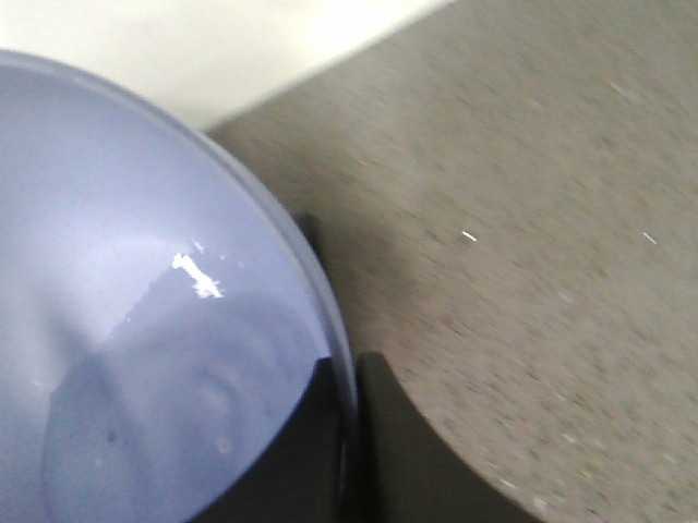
- The point at (13, 323) and the point at (447, 168): how much farther off is the second one?
- Around 199 mm.
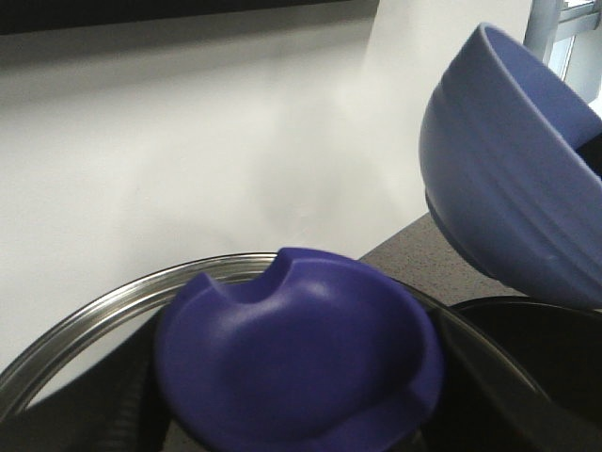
- The point at (254, 426) and the point at (3, 290): how much farther off is the second one?
- Around 176 mm.
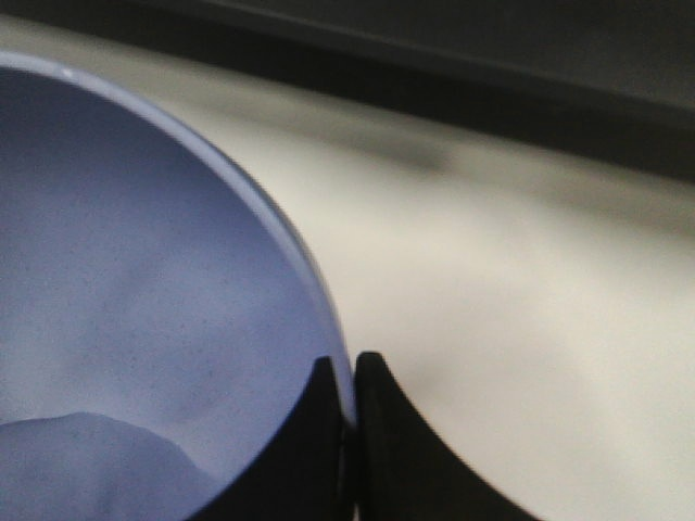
- The point at (482, 492) and the point at (173, 371): how much farther off is the second one?
- Around 78 mm.
